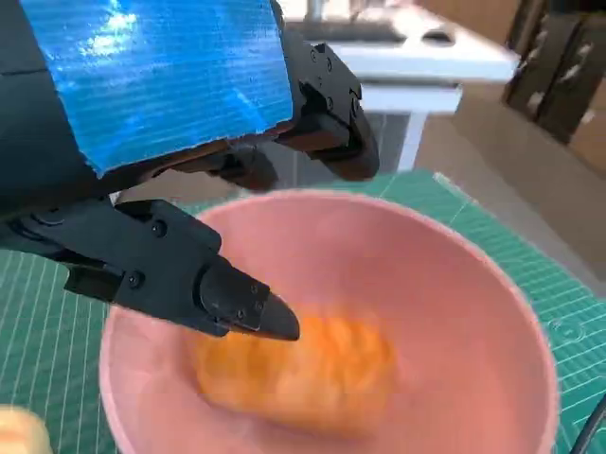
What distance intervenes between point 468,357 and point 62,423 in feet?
0.756

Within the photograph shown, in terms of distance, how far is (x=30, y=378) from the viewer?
0.233 m

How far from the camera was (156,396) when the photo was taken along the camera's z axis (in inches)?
6.13

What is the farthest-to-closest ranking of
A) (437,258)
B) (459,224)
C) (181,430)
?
(459,224)
(437,258)
(181,430)

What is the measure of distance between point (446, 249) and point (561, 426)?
0.432 ft

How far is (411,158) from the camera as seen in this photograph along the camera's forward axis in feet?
4.417

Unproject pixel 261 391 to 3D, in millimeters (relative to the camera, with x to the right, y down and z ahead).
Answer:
(-18, 74, 170)

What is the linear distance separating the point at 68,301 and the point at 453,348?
0.906 ft

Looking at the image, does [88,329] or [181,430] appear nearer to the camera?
[181,430]

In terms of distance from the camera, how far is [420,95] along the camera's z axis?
92.4 cm

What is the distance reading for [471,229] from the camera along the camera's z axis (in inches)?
15.46

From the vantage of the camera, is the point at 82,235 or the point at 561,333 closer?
the point at 82,235

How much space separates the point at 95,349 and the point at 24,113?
0.817 ft

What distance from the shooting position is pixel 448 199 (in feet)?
1.443

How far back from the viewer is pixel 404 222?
23.7cm

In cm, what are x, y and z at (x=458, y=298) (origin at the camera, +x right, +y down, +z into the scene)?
(8.9, 3.9, 21.1)

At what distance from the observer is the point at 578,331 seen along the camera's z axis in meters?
0.286
